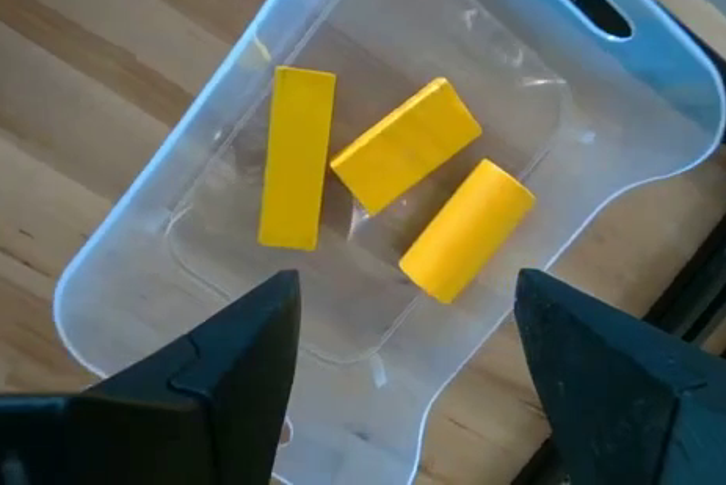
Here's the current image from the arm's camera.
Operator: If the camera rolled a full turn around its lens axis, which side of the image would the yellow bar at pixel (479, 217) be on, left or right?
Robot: Right.
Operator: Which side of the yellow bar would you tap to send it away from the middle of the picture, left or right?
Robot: Left.
